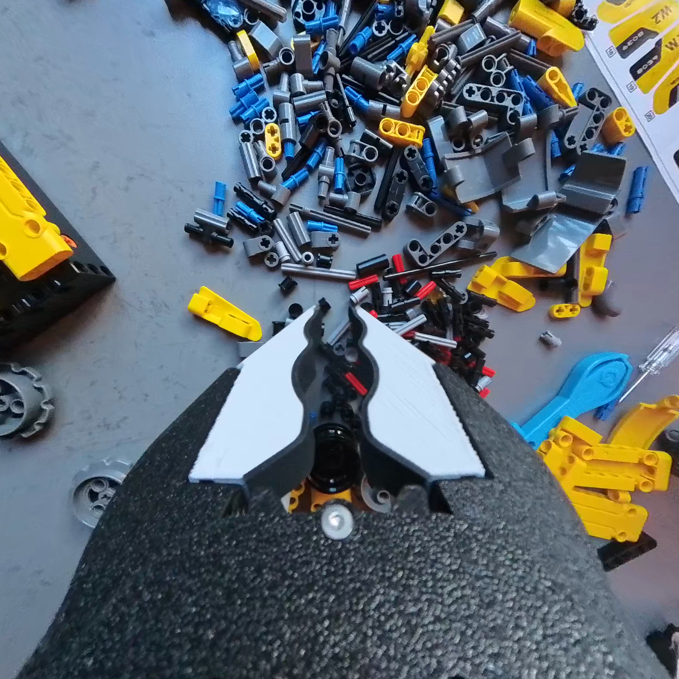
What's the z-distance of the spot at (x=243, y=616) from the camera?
41 mm
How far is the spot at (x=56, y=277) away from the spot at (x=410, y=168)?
171 mm
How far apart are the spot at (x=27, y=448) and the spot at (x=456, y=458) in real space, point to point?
219 mm
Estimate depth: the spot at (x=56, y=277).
124 mm
